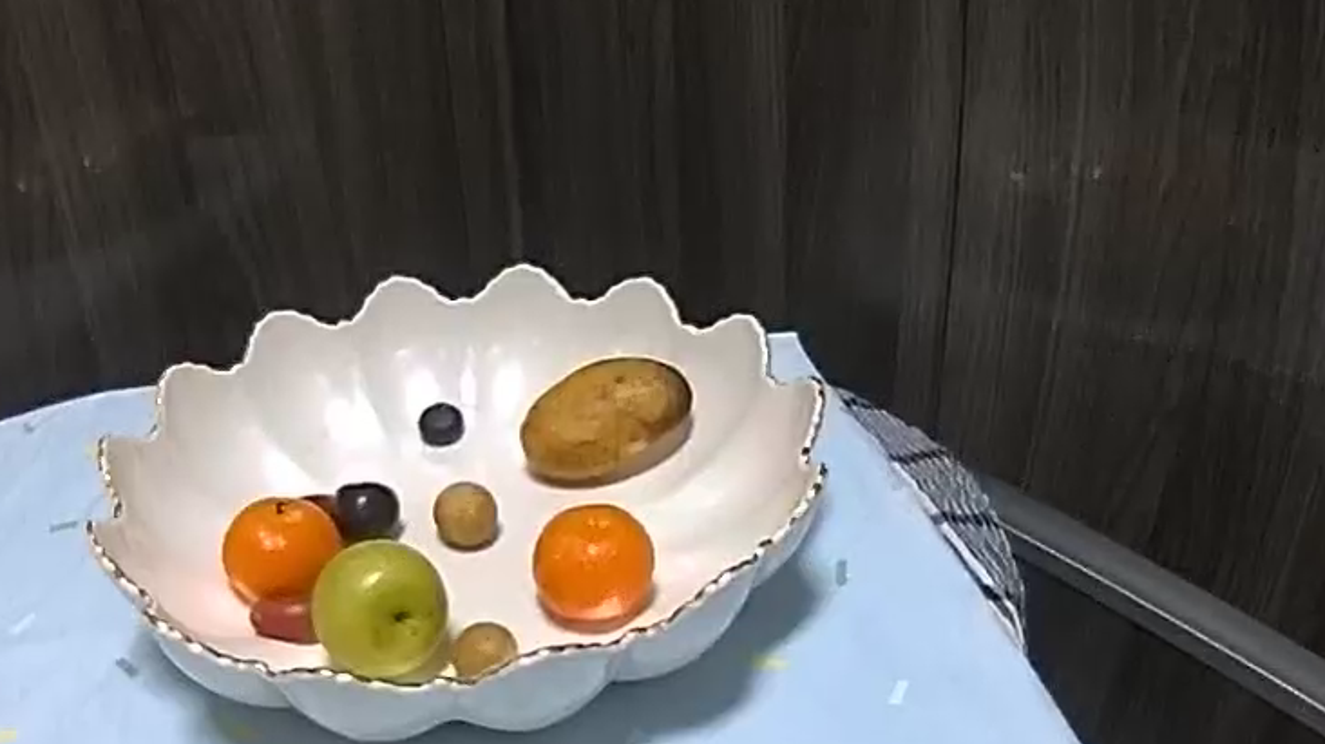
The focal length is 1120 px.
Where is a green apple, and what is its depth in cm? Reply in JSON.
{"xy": [381, 612], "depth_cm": 37.8}
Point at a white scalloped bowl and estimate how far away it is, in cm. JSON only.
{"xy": [706, 618], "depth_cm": 33.9}
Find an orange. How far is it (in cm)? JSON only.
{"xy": [281, 549], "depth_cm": 42.0}
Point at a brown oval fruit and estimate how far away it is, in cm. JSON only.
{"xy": [607, 422], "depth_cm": 47.3}
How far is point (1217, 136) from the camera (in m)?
0.375
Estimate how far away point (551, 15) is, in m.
0.698
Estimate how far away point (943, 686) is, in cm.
37.3
